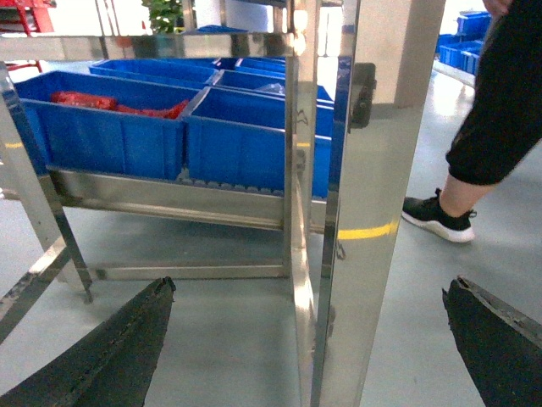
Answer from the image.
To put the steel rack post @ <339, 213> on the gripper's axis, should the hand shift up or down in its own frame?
Down.
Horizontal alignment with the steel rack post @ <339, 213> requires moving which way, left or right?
Right.
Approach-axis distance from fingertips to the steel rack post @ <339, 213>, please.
8.6 cm.
